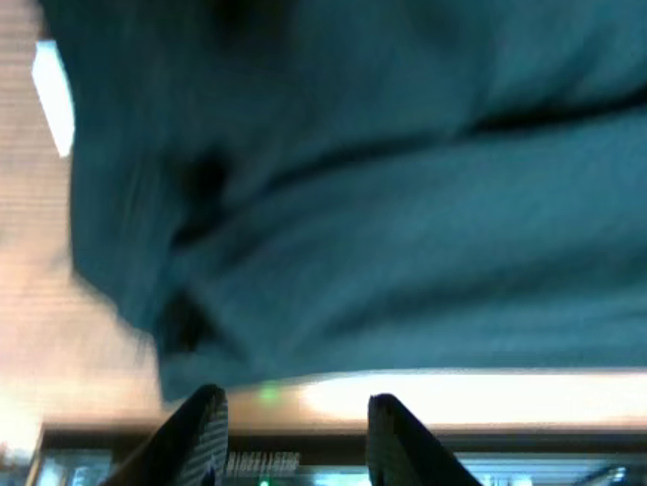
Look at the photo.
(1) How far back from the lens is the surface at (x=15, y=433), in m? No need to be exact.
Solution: 0.33 metres
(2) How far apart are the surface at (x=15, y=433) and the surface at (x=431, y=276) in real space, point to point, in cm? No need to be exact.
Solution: 32 centimetres
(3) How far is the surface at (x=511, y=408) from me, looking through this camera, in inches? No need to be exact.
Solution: 11 inches
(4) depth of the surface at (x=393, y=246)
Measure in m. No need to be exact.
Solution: 0.17 metres
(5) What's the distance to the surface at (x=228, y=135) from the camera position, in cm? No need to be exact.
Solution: 13 centimetres
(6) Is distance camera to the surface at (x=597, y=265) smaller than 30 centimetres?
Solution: yes
